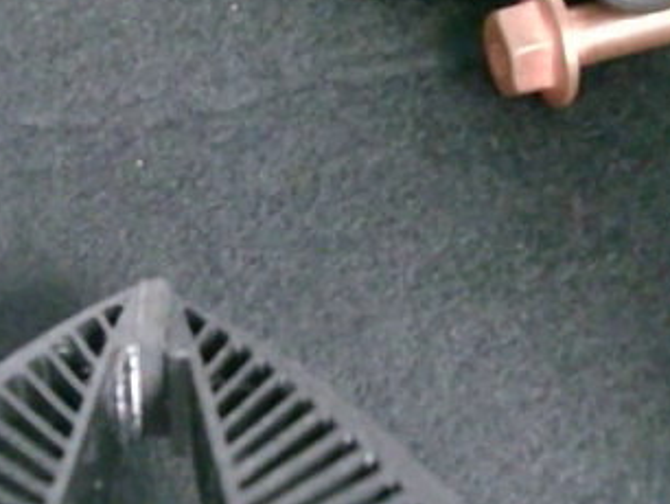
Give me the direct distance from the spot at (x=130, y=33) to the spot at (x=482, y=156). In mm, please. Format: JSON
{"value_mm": 67}
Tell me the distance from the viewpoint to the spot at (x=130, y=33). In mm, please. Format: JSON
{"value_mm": 176}
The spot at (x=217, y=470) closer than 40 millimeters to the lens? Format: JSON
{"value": false}
